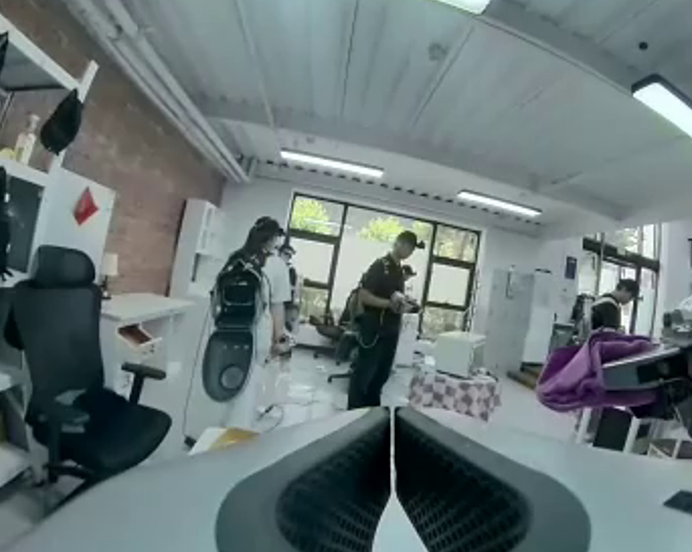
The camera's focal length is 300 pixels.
point (241,221) depth (from camera):
5.75 meters.
point (177,37) depth (from camera):
2.26 meters.
point (179,176) depth (from camera):
3.92 meters.
point (610,17) depth (from camera):
1.10 meters.
